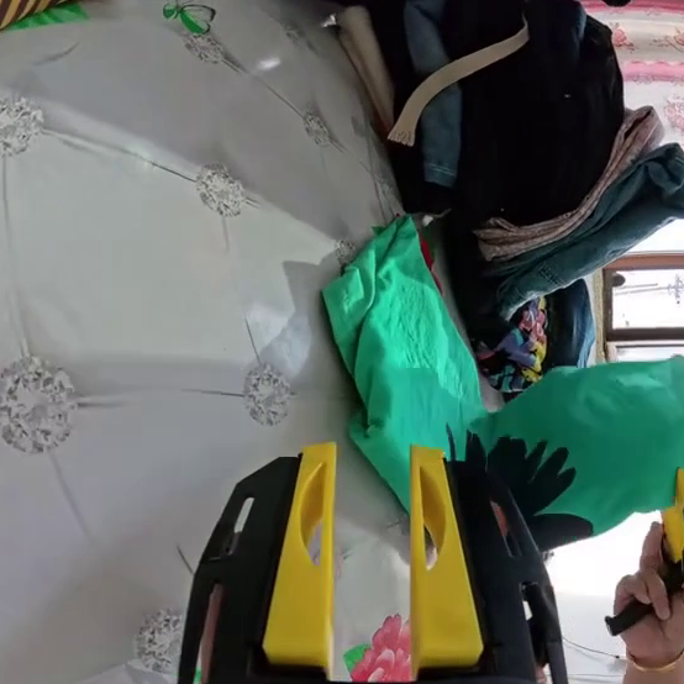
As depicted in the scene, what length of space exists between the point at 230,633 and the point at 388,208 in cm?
39.9

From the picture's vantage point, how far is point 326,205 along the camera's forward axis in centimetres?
28.7

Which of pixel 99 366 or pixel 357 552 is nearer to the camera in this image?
pixel 99 366

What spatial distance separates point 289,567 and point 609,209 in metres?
0.451

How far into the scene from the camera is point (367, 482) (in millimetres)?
266

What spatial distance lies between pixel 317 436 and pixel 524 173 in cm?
37.5

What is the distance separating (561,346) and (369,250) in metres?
0.491

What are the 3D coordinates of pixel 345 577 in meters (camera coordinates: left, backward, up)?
(0.001, -0.218, -0.172)

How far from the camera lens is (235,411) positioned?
0.595ft

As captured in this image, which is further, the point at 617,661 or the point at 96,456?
the point at 617,661

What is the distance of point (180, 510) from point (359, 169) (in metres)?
0.335

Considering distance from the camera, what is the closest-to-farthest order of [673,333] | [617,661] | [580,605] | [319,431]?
[319,431] → [617,661] → [580,605] → [673,333]

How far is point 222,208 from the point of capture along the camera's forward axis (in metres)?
0.199

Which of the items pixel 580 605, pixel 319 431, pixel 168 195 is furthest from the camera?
pixel 580 605

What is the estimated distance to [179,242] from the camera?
0.173 meters

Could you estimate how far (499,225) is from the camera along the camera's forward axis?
443 millimetres

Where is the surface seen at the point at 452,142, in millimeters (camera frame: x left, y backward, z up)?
(-115, -364, 234)

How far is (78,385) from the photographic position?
12.0 cm

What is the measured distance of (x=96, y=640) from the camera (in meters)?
0.086

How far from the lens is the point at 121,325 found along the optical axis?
142mm

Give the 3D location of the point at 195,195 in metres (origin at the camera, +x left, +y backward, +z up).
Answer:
(0.081, -0.184, 0.085)

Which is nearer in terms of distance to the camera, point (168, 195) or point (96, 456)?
point (96, 456)

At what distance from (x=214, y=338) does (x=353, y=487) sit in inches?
6.04
